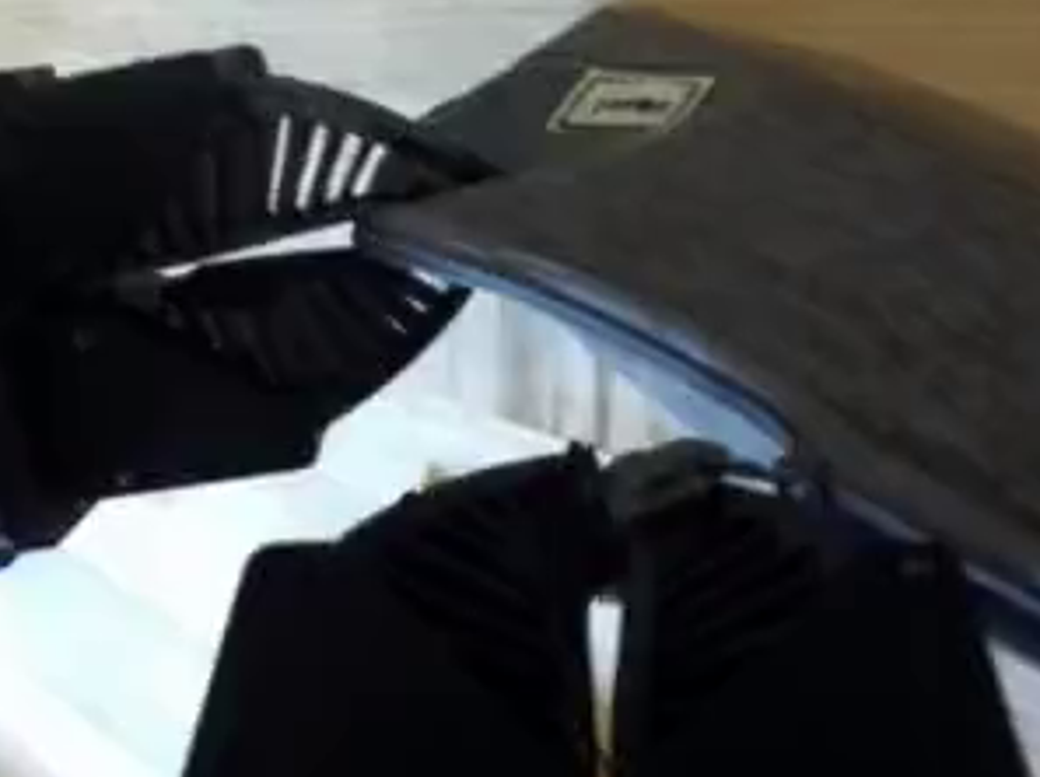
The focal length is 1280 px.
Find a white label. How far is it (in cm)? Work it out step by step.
Pixel: (625, 99)
Edges: (565, 99), (702, 99)
Size in the image = 702 - 565 = 137 px
Physical size ~ 3.2 cm
Depth = focal length * physical size / size in the image = 1280 * 3.2 / 137 = 29.9 cm
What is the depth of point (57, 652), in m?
0.629
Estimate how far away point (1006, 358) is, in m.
0.219
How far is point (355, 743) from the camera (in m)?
0.120
